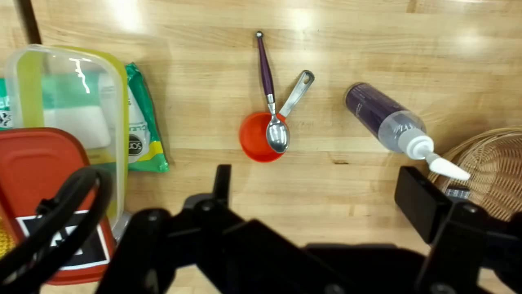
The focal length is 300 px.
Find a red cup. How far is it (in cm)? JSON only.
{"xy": [256, 148], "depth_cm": 44.8}
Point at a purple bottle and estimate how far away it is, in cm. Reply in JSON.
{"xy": [385, 116], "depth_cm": 34.4}
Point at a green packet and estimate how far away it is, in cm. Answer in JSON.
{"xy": [147, 160], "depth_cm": 44.9}
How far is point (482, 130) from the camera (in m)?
0.507
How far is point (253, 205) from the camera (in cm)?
53.6
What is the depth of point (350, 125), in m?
0.486
